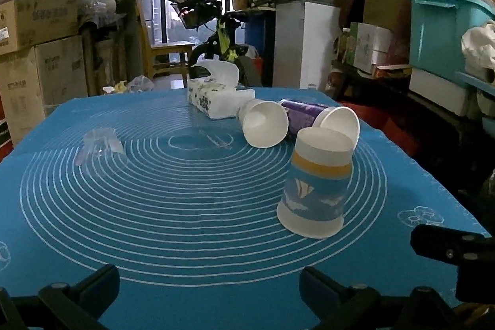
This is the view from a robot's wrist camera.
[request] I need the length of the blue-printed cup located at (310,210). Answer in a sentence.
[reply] Based on the photo, the length of the blue-printed cup located at (310,210) is estimated at 99 mm.
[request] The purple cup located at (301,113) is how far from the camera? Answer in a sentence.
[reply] In this image, the depth of the purple cup located at (301,113) is roughly 379 mm.
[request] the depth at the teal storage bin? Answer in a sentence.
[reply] The z-distance from the camera to the teal storage bin is 589 mm.
